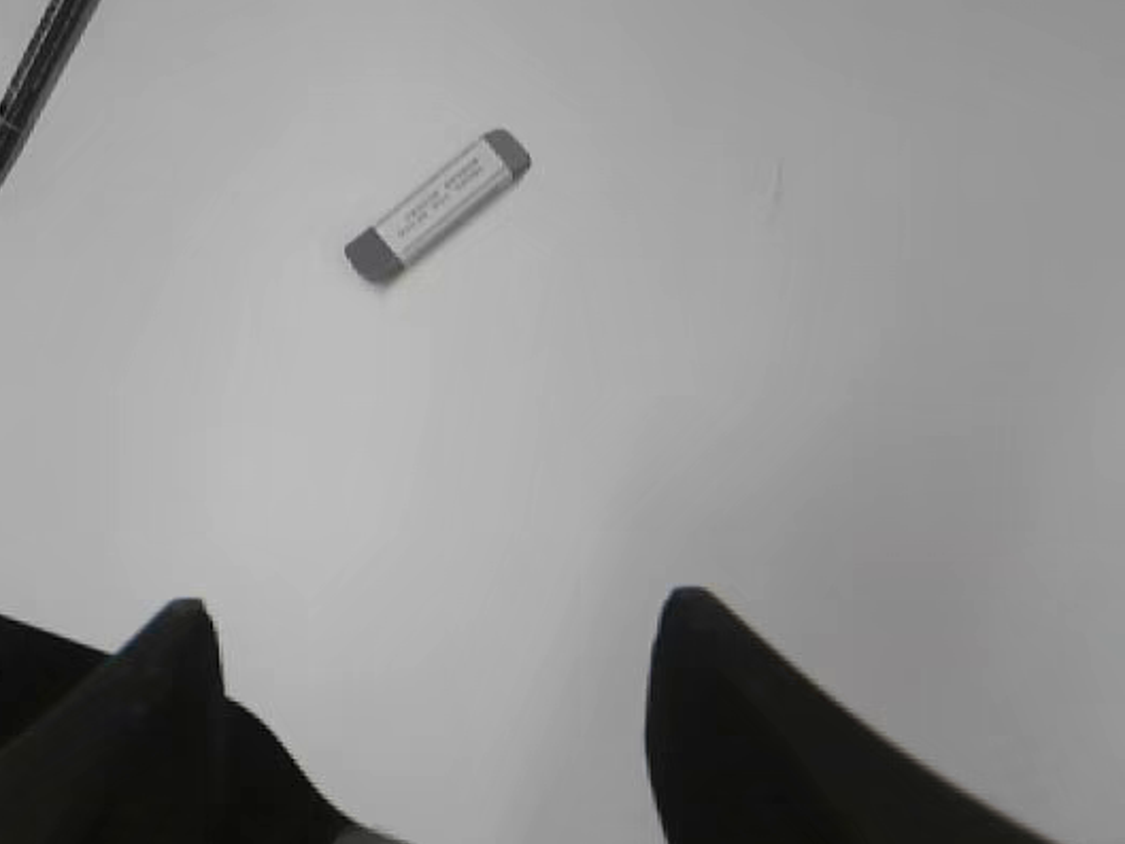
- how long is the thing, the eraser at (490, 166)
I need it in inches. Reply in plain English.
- I make the eraser at (490, 166) about 2.5 inches.
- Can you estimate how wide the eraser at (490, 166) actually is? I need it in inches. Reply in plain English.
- roughly 0.6 inches
